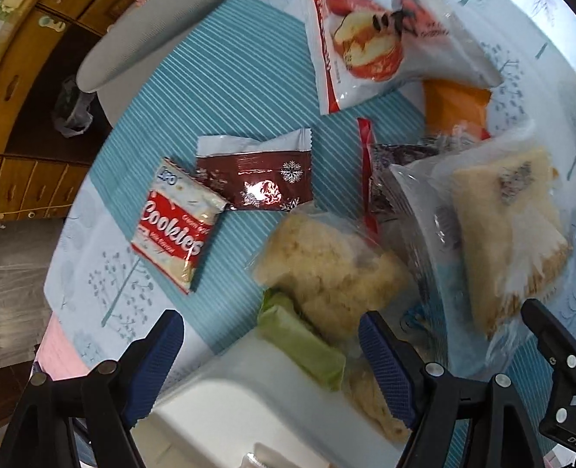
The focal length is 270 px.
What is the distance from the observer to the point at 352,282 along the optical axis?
13.4 centimetres

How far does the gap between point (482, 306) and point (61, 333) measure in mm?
741

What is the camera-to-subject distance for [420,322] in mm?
148

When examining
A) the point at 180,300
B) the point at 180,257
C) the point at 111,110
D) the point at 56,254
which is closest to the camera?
the point at 180,257

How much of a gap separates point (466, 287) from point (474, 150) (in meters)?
0.062

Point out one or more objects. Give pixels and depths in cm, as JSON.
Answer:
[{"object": "brown wrapper", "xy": [266, 181], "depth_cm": 15.7}, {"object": "green bar", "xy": [300, 349], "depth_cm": 13.3}]

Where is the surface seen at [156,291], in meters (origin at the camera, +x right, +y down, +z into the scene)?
(-0.109, 0.048, 0.198)

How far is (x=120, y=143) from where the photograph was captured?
19.6 cm

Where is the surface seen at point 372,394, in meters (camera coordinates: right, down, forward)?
(0.056, 0.100, 0.140)

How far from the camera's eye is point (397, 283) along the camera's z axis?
0.430ft

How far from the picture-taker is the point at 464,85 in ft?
0.398

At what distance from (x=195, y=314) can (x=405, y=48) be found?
0.224m

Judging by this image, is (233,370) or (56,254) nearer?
(233,370)

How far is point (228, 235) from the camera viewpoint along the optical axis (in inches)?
7.10

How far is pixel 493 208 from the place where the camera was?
3.55 inches

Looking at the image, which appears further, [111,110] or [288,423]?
[111,110]

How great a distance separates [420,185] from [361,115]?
82 millimetres

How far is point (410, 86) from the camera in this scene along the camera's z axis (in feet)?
0.480
